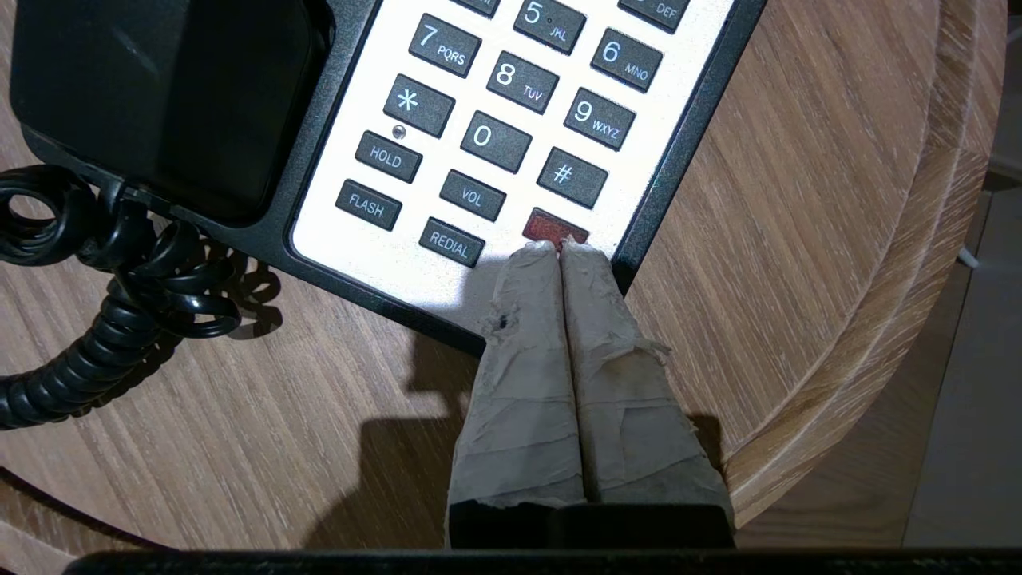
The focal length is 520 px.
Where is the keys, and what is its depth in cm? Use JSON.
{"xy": [493, 126], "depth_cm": 12.2}
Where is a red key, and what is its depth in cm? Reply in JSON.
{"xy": [554, 226], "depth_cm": 12.7}
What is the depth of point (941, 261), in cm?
16.4
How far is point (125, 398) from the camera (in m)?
0.152
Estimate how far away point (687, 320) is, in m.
0.168
